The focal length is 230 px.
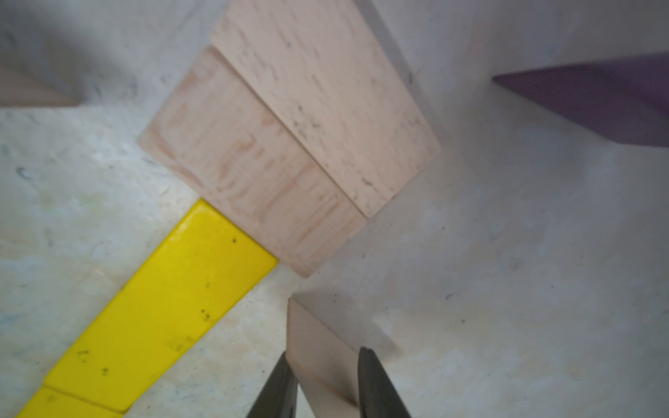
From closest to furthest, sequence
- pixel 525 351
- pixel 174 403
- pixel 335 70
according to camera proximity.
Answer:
pixel 335 70 → pixel 174 403 → pixel 525 351

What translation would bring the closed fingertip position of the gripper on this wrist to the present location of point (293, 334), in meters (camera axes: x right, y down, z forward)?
(-0.014, -0.011, -0.011)

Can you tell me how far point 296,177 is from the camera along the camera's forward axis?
0.066 meters

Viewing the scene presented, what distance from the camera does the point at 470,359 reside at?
0.442 feet

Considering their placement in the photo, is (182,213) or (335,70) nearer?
(335,70)

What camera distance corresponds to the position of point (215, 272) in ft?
0.243

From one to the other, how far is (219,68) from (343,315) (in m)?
0.096

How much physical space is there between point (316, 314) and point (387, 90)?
86 millimetres

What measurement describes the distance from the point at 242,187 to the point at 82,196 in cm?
5.2

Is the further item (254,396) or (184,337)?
(254,396)

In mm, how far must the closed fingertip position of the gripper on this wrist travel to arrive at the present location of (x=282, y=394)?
30

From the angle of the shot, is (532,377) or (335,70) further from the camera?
(532,377)

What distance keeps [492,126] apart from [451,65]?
26mm

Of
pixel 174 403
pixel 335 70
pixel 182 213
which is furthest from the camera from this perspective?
pixel 174 403

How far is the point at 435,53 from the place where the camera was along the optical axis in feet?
0.232

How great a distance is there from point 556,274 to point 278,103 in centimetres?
14.9

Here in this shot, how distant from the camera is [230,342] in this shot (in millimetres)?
104

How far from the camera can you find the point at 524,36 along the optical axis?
0.237ft

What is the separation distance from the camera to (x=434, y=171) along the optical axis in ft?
0.280

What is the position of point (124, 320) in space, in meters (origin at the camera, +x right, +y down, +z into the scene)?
(-0.066, 0.032, 0.075)

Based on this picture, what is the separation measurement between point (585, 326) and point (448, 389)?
0.287ft

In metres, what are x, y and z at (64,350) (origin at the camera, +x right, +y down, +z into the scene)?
(-0.107, 0.051, 0.094)

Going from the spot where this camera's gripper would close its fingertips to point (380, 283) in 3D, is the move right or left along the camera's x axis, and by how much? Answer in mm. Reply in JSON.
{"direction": "right", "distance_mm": 21}

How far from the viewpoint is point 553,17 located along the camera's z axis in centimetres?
7.1

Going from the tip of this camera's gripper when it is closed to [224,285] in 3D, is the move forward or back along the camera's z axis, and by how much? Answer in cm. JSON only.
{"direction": "back", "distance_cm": 1.9}

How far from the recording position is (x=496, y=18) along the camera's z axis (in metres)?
0.069

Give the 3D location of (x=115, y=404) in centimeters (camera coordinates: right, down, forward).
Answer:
(-8.2, 6.7, 8.9)
